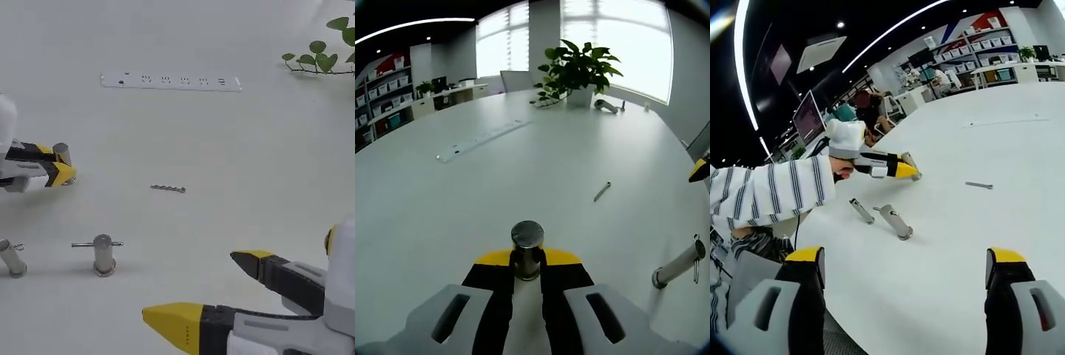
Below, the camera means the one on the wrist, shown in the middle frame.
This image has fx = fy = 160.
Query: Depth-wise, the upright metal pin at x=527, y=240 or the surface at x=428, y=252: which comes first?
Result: upright metal pin at x=527, y=240
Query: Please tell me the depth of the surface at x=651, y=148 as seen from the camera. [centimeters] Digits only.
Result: 36.6
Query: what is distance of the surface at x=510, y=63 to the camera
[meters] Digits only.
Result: 2.622
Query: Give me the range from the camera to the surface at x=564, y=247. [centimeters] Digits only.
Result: 14.7
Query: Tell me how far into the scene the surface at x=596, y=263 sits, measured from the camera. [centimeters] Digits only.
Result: 13.1
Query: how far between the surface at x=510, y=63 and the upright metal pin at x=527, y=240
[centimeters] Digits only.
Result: 353.1
